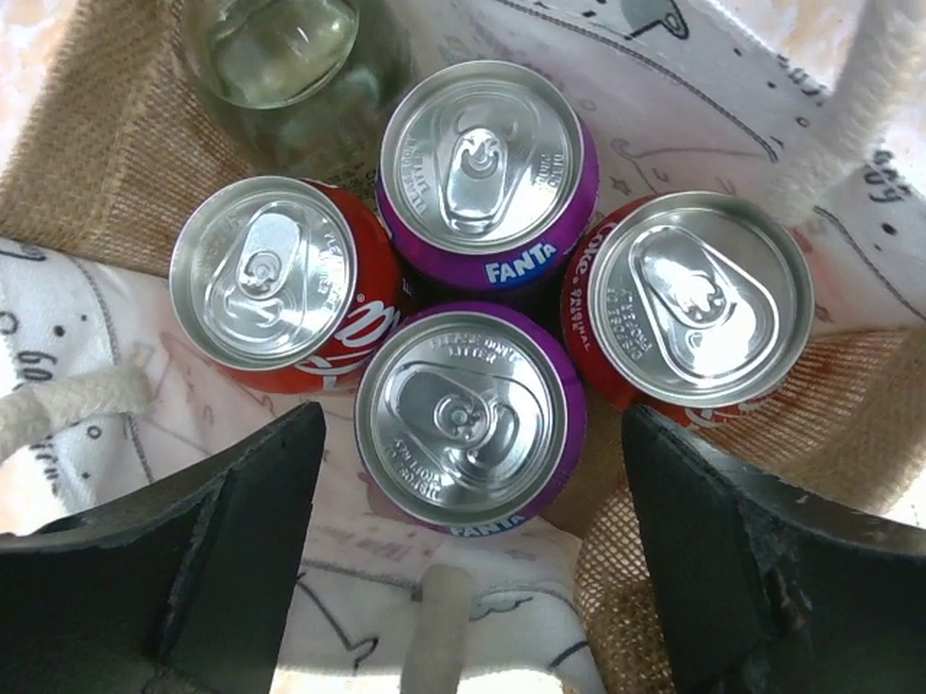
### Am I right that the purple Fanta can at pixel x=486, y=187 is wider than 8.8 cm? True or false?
False

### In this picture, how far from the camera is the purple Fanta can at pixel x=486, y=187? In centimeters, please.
14.9

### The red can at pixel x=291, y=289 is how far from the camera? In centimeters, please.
15.2

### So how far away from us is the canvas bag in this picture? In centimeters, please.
15.3

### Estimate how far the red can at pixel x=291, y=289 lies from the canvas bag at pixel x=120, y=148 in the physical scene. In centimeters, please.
6.2

